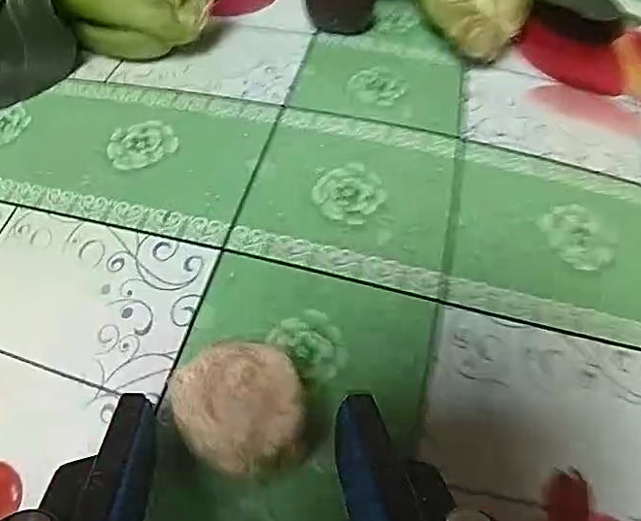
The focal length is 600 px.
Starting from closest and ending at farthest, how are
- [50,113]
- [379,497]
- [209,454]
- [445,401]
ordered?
[379,497]
[209,454]
[445,401]
[50,113]

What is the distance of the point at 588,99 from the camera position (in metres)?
0.204

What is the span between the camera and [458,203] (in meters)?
0.171

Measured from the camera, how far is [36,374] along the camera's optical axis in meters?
0.135

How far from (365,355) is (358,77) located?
10.8 centimetres

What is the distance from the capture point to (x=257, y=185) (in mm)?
173

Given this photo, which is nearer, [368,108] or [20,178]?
[20,178]

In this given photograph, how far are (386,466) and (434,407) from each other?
0.135 feet

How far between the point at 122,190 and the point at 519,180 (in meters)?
0.121

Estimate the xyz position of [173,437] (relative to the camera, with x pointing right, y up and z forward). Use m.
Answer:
(-0.033, -0.040, 0.128)

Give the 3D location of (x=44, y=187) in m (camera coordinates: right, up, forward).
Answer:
(-0.086, 0.023, 0.172)

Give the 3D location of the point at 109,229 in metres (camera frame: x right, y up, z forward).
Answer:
(-0.060, 0.009, 0.163)

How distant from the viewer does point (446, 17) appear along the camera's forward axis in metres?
0.201

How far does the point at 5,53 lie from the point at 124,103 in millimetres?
56

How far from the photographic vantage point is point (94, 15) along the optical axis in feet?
0.640

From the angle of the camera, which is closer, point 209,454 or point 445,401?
point 209,454

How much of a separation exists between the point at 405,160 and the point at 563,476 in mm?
102

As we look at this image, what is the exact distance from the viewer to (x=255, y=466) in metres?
0.112

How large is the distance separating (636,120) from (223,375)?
0.178m

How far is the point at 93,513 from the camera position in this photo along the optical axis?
0.076m

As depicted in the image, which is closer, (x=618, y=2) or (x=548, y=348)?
(x=548, y=348)

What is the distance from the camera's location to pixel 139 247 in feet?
0.522

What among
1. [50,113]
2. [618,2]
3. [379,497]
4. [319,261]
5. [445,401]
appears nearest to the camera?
[379,497]
